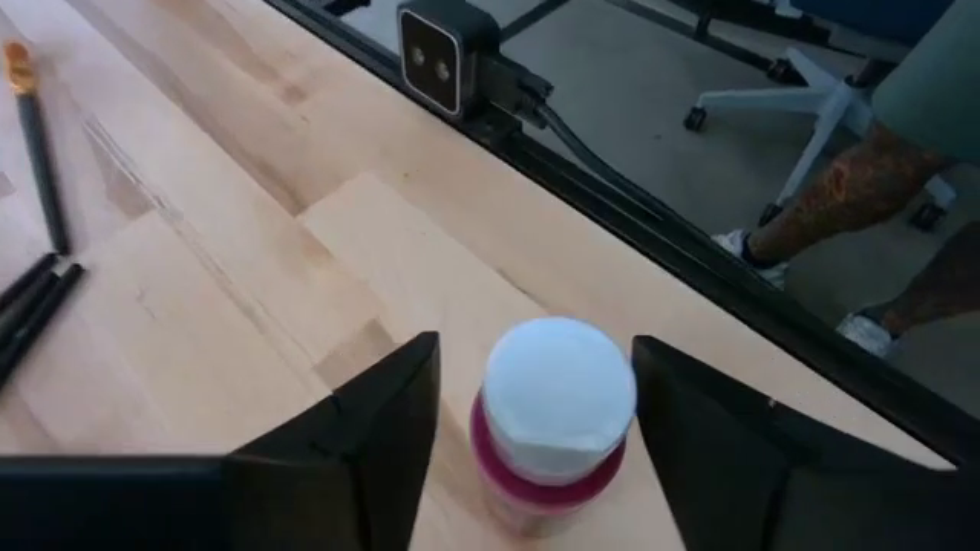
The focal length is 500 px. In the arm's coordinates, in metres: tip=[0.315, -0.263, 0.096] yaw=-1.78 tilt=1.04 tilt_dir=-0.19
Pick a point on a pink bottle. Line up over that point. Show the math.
Pink bottle: at (555, 421)
Spot straight below the gripper: (539, 366)
Gap right in the image ~ 0.001 m
Gap up in the image ~ -0.019 m
Image right, in the arm's axes = (cos(yaw), sin(yaw)) = (cos(-1.78), sin(-1.78)) = (-0.208, -0.978)
Image up, in the arm's axes = (-sin(yaw), cos(yaw)) = (0.978, -0.208)
Move = gap right * image right + gap up * image up = 0.001 * (-0.208, -0.978) + (-0.019) * (0.978, -0.208) = (-0.019, 0.003) m
New position = tip + move = (0.315, -0.263) + (-0.019, 0.003) = (0.296, -0.260) m
Length of the move = sqrt((-0.019)**2 + 0.003**2) = 0.019 m
Lined up before moving (within 0.02 m)? 0.019 < 0.02, so yes
